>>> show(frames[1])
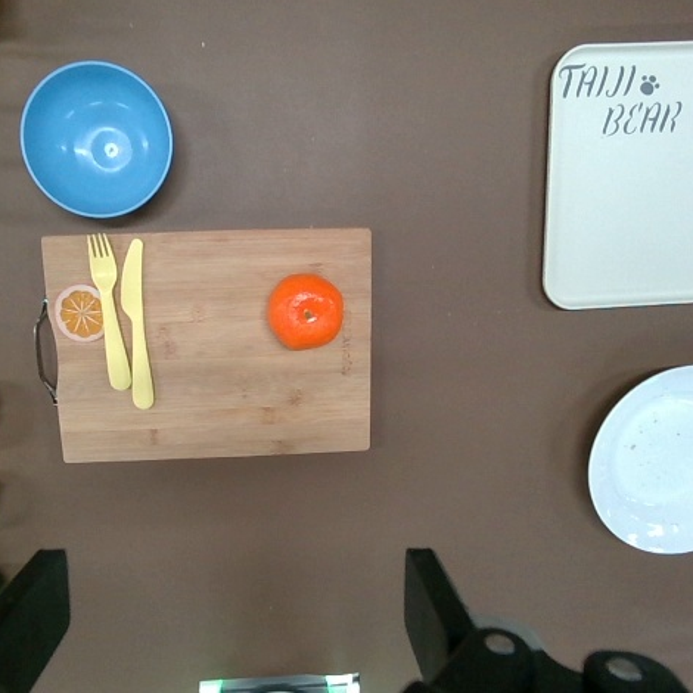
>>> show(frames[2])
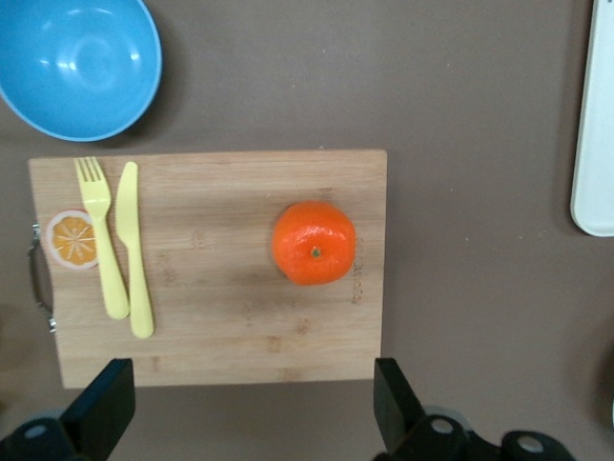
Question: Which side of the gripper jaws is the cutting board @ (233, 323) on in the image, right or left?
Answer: left

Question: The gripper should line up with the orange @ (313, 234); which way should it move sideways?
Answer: right

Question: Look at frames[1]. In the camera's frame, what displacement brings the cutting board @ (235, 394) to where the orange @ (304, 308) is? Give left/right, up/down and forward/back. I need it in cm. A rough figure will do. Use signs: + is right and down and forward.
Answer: 7, -9, -7

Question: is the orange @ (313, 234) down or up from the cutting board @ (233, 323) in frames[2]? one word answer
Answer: up

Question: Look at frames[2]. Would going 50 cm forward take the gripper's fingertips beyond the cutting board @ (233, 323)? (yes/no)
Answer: yes

